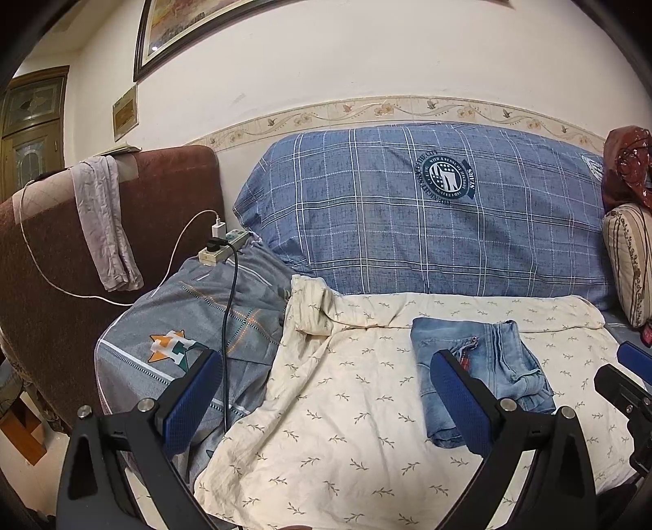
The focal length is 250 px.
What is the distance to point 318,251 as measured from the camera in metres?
0.621

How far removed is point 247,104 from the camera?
2.611ft

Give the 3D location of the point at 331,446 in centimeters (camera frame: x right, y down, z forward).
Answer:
(0.9, 22.5, 28.8)

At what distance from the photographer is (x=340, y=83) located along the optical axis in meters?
0.693

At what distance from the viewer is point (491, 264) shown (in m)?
0.510

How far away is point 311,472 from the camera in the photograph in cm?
25.2

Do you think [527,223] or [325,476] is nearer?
[325,476]

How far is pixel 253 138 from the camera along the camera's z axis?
85.5cm

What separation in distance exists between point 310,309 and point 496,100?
95.2 cm

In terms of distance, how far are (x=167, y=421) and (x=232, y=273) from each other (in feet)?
1.645

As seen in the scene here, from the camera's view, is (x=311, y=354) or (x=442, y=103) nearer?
(x=311, y=354)

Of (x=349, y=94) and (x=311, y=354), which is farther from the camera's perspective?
(x=349, y=94)

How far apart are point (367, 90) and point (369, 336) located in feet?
2.636

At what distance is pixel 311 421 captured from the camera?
327 mm

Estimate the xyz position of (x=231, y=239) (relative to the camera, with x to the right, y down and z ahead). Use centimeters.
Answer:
(-26.1, -11.6, 66.0)

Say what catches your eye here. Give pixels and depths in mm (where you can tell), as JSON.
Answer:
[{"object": "blue plaid cushion", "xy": [428, 212], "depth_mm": 545}, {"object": "brown armchair", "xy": [49, 261]}, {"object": "grey cover", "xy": [196, 318], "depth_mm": 409}, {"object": "power strip", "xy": [225, 251], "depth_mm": 601}]

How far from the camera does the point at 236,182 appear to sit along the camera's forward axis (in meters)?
0.958

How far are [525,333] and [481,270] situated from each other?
7.48 inches
